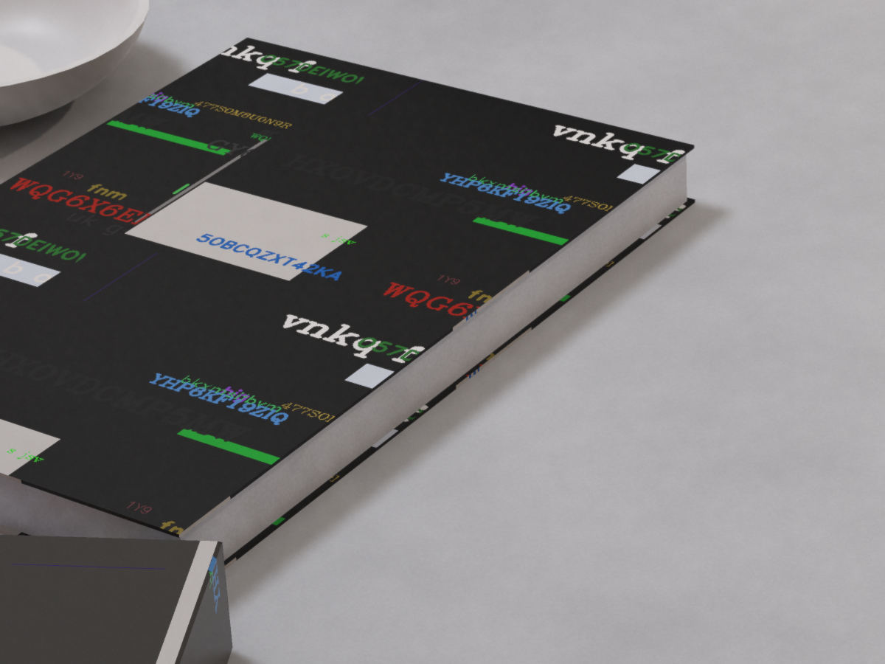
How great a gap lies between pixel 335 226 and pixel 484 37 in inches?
6.71

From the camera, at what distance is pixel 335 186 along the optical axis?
904mm

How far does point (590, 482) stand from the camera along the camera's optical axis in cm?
79.5

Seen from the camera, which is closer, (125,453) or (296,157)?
(125,453)

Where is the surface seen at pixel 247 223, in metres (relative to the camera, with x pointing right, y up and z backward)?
(-0.054, 0.030, -0.887)

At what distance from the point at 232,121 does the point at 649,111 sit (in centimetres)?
12.9

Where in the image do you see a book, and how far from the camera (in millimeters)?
(283, 283), 855 millimeters

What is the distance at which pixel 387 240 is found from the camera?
874mm

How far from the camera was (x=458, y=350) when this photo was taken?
32.97 inches

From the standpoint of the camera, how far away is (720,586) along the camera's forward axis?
29.60 inches

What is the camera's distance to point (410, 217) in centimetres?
88.5

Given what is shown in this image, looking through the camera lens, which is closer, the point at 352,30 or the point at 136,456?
the point at 136,456

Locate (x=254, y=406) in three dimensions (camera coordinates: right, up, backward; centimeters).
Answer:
(-4.7, -1.8, -79.9)

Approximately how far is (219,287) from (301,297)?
23mm

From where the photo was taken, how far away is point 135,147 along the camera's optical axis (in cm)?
93.3

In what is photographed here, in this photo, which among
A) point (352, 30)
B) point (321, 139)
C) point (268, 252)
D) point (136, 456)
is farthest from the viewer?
point (352, 30)

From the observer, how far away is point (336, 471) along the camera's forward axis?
2.632 ft

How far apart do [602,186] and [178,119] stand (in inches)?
5.31
